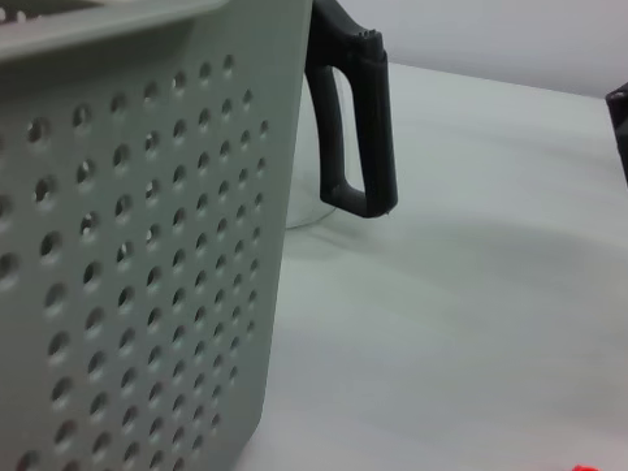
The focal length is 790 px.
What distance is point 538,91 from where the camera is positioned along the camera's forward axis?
2.431ft

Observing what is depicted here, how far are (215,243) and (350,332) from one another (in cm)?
16.3

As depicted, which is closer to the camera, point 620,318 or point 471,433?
point 471,433

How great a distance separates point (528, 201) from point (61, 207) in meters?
0.408

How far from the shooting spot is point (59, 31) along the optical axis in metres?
0.117

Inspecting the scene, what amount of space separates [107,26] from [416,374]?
23.0cm

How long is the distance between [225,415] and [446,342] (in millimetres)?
143

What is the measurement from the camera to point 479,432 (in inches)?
11.57

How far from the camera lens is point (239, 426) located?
0.817ft

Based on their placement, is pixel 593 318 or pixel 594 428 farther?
pixel 593 318

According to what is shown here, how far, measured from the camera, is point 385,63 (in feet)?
1.253

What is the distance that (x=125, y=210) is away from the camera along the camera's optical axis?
0.155 m

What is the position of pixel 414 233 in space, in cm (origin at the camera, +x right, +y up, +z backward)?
(5.6, 0.1, -44.5)

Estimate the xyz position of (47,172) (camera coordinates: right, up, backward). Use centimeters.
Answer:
(-4.4, 1.1, -13.1)

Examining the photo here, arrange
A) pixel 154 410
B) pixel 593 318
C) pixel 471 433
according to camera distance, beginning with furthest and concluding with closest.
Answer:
pixel 593 318, pixel 471 433, pixel 154 410

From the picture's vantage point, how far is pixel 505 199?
1.640 ft

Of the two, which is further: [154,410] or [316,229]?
[316,229]

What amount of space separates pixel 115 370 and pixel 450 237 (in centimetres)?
30.3

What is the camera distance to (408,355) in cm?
33.5

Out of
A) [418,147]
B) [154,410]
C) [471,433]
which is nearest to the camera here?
[154,410]

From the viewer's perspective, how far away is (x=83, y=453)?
16.2 centimetres

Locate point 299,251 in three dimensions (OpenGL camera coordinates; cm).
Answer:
(-0.7, -0.9, -41.3)

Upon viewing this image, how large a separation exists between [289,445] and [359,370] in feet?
0.185
